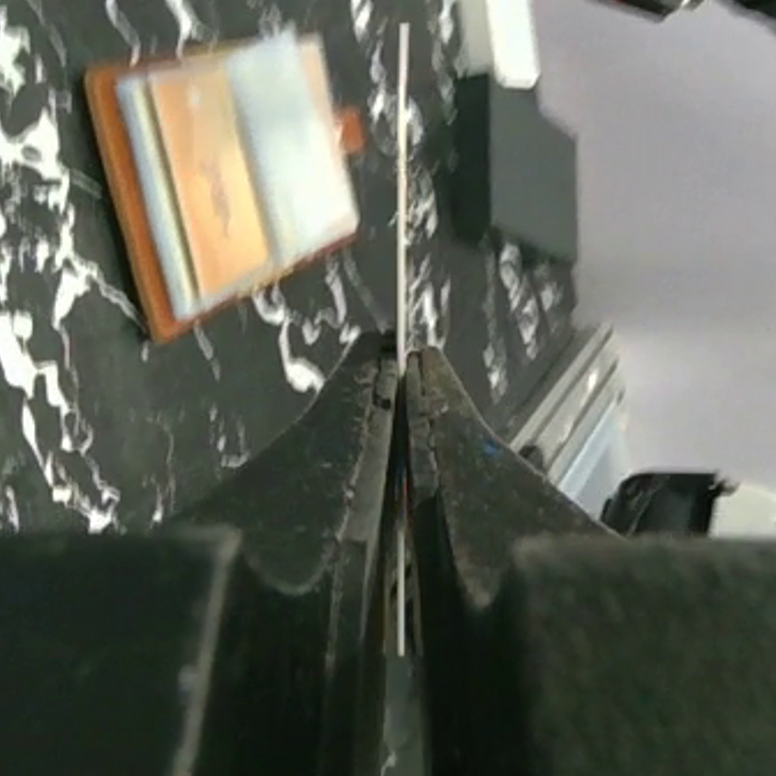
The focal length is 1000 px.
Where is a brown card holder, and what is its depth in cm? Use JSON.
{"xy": [225, 174], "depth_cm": 40.7}
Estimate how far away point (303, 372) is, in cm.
47.2
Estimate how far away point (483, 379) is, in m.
0.648
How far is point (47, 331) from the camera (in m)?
0.341
